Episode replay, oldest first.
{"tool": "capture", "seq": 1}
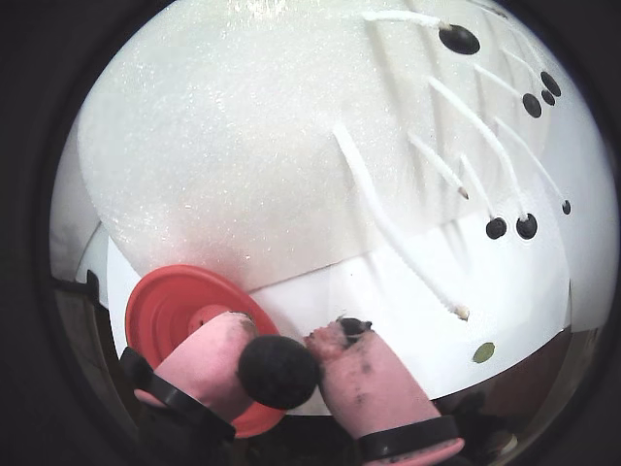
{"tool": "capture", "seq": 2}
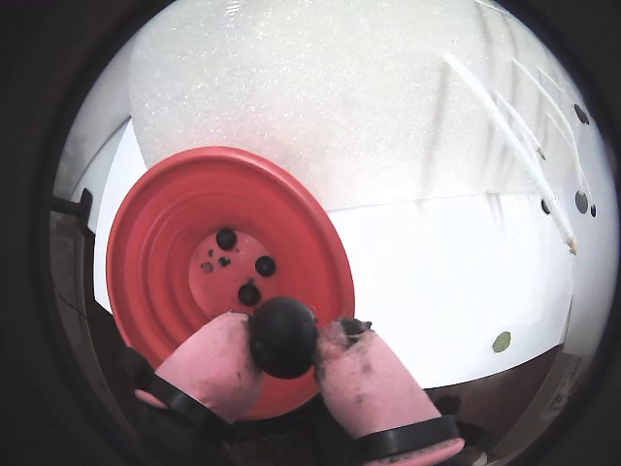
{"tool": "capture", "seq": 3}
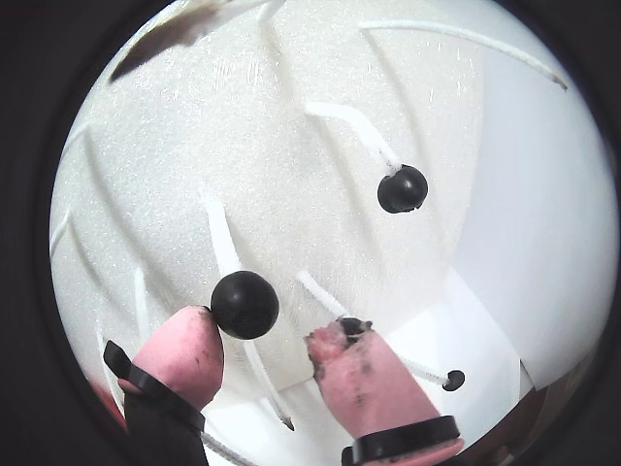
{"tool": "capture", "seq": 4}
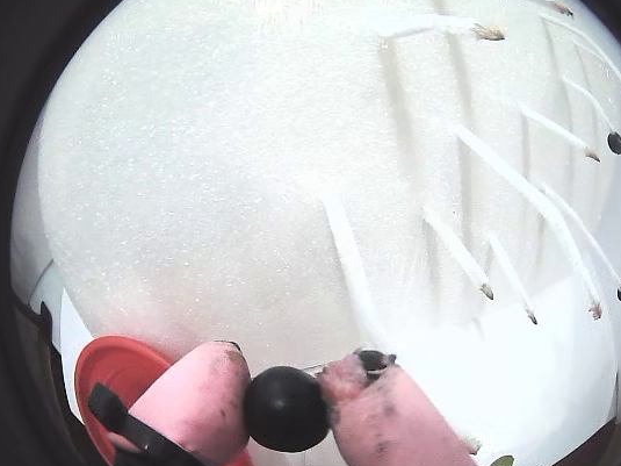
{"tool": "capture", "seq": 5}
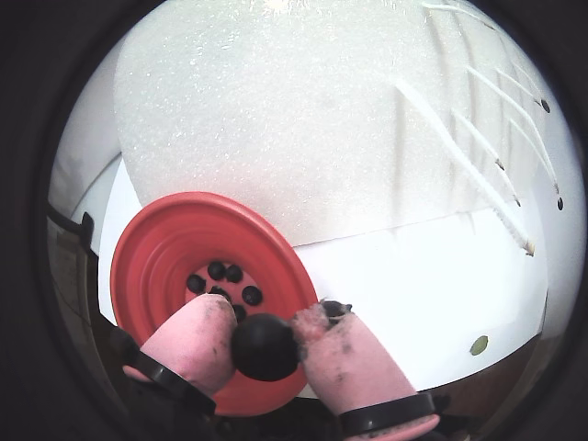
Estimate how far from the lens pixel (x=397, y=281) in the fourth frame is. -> Roughly 5.9 inches.
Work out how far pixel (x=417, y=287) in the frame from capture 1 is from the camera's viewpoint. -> Roughly 5.1 inches.
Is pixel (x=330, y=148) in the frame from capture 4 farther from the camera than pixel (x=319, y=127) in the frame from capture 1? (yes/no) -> Yes.
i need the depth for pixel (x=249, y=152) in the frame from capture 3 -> Roughly 5.8 inches.
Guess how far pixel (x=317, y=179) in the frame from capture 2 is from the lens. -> Roughly 5.7 inches.
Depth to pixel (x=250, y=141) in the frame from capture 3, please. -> Roughly 5.8 inches.
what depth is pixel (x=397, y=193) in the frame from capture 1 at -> Roughly 5.0 inches.
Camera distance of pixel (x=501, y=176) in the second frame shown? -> Roughly 5.8 inches.
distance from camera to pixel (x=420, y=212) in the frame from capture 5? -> Roughly 5.8 inches.
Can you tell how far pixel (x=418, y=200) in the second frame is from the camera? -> Roughly 5.7 inches.
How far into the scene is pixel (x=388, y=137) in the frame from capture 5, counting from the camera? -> Roughly 5.8 inches.
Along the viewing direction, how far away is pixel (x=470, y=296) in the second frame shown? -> Roughly 5.6 inches.
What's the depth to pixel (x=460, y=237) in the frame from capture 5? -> Roughly 5.7 inches.
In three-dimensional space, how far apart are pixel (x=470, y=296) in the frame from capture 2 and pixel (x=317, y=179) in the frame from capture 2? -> Roughly 3.2 inches.
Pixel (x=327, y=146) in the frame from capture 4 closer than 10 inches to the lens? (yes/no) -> Yes.
